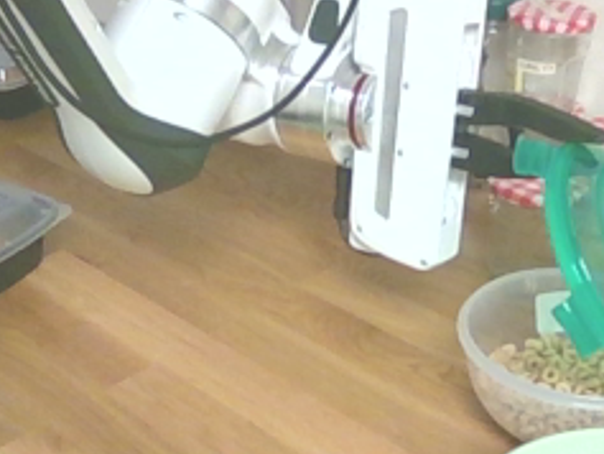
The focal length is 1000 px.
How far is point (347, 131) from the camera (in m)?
0.678
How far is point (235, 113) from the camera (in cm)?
71.5
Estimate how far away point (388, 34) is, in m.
0.653
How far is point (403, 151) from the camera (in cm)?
66.7
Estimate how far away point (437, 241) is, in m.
0.673
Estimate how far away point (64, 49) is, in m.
0.536
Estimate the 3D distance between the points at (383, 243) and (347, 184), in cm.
5.4
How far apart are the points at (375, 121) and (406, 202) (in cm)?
5.9
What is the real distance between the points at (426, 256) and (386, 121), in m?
0.095
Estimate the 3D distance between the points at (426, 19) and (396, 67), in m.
0.040
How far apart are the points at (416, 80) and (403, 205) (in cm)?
8.5
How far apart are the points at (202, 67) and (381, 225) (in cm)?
16.4
